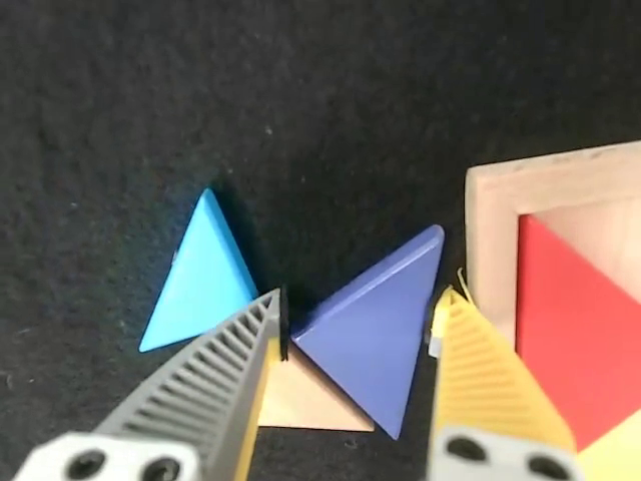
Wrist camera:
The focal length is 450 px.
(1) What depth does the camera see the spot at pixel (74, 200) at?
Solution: Roughly 11.0 cm from the viewpoint.
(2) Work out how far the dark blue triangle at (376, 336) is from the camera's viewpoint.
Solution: 12.1 cm from the camera.
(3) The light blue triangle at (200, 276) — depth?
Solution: 11.0 cm or so.
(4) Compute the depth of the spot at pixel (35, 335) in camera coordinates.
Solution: About 12.6 cm.
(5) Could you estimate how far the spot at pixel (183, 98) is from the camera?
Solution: Roughly 9.9 cm from the viewpoint.
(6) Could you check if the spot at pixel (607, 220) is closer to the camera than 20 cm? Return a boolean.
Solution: true
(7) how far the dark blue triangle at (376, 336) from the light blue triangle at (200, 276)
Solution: Just about 4.8 cm.
